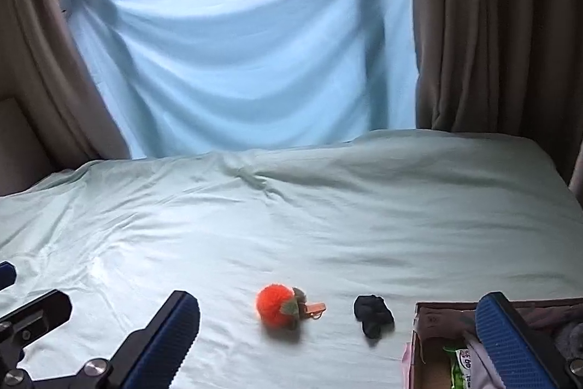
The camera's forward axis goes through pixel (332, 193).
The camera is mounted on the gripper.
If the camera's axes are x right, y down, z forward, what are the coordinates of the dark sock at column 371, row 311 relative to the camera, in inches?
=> (2.5, 7.1, 20.5)
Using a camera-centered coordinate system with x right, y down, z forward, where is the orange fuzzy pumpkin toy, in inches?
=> (-3.4, 6.8, 20.7)
